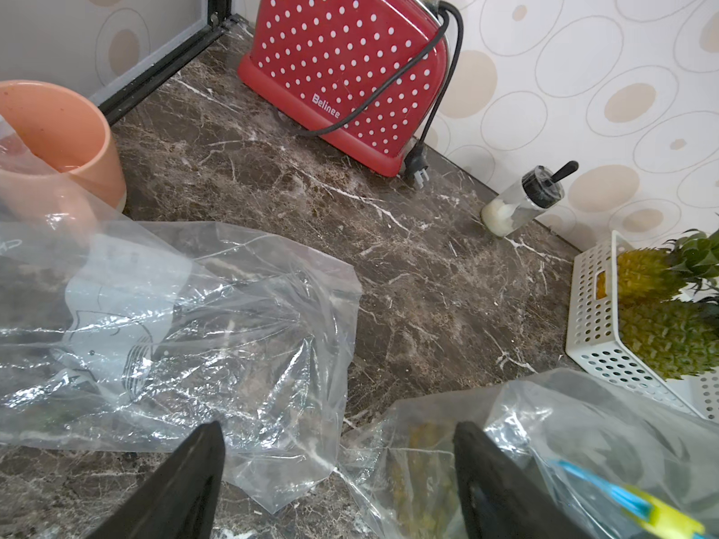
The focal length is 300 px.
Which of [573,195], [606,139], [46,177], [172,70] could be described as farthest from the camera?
[573,195]

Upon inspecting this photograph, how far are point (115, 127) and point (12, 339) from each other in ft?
0.83

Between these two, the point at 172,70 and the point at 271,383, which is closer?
the point at 271,383

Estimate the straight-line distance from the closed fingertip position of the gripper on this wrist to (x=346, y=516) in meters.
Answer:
0.25

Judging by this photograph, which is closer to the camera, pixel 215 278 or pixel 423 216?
pixel 215 278

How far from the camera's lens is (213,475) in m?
0.09

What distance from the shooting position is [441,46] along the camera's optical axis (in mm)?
365

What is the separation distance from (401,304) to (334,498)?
0.22 metres

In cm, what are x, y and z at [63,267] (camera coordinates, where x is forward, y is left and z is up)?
(19.1, 20.4, 0.1)

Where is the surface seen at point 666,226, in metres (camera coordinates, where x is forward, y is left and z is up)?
(0.648, -0.602, 0.080)

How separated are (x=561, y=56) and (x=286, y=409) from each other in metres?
0.60

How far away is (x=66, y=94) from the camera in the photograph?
22.4 cm

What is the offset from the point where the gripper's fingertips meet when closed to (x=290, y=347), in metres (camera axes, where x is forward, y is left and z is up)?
(0.138, 0.047, -0.007)

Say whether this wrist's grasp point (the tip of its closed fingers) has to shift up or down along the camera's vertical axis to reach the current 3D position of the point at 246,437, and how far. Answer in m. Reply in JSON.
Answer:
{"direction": "down", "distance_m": 0.075}

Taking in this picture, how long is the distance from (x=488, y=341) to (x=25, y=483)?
502mm

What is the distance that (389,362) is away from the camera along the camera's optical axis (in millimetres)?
369

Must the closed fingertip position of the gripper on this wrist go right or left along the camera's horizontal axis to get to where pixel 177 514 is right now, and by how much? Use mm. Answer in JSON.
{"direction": "left", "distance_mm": 35}

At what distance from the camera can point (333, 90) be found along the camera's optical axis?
1.335 feet

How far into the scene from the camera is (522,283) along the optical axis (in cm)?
55.2

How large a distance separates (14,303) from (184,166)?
0.719 feet

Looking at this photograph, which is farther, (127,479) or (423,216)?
(423,216)

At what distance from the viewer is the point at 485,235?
0.56 metres

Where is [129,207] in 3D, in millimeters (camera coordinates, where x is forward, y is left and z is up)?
(301, 245, 62)

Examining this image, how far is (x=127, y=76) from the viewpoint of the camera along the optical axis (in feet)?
1.34

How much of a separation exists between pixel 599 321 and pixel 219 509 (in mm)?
565

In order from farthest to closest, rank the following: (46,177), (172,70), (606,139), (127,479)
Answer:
1. (606,139)
2. (172,70)
3. (127,479)
4. (46,177)

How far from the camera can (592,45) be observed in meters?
0.47
